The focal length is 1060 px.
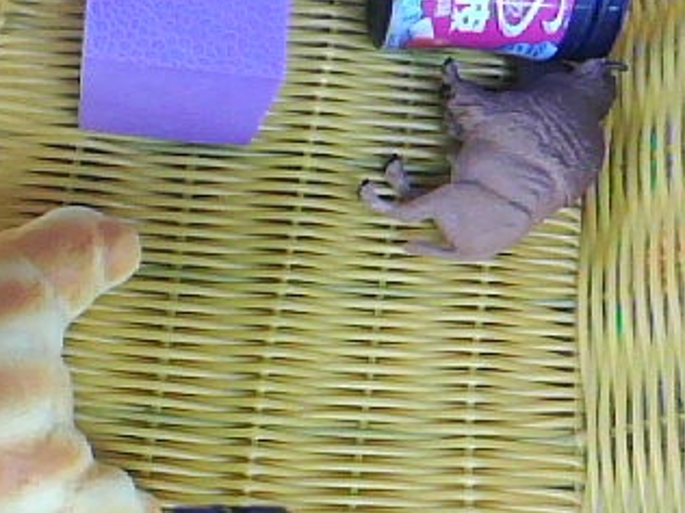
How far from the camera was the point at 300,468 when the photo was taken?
0.337m

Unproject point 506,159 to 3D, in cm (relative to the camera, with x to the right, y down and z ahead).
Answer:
(5.2, -3.1, 35.8)

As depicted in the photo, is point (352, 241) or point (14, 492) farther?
point (352, 241)

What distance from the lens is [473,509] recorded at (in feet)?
1.123

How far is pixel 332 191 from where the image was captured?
371 mm

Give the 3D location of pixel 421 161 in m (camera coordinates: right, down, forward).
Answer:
(0.027, -0.033, 0.379)

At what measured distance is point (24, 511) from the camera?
0.284 metres

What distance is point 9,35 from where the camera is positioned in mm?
366

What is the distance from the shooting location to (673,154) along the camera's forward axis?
1.202ft

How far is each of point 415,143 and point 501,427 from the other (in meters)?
0.103

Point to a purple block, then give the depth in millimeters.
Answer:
[183, 11], 318 millimeters

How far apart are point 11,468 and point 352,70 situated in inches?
7.37

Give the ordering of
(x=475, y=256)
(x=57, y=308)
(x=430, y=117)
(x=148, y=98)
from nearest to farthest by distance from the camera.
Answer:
(x=57, y=308) → (x=148, y=98) → (x=475, y=256) → (x=430, y=117)

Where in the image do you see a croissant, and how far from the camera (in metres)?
(20, 388), 0.290 metres

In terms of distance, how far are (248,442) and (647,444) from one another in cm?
12.3

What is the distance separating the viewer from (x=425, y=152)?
38.1cm

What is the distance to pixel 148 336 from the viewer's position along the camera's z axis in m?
0.340

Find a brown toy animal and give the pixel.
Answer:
(508, 180)

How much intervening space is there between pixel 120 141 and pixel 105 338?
69mm

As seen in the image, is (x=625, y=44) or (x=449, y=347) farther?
(x=625, y=44)
